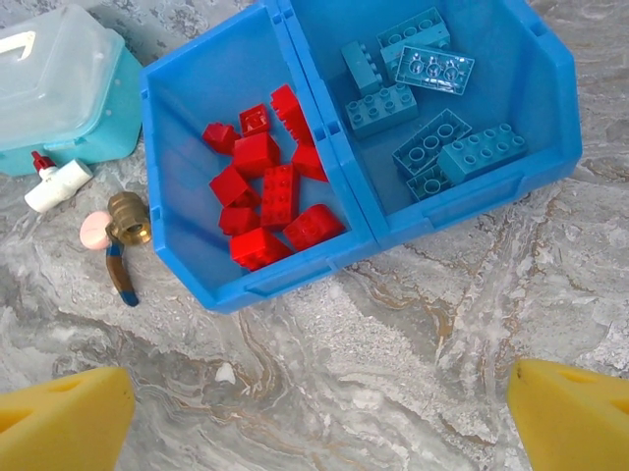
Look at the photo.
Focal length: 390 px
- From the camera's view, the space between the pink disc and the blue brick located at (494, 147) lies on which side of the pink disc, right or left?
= right
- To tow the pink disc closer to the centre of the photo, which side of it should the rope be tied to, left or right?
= right
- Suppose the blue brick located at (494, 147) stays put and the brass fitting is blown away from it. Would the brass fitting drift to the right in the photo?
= no
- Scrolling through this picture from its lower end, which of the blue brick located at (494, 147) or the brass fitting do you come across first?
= the brass fitting
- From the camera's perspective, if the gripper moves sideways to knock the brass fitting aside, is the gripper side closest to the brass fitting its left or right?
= left
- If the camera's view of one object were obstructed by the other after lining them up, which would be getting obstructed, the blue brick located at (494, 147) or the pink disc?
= the pink disc
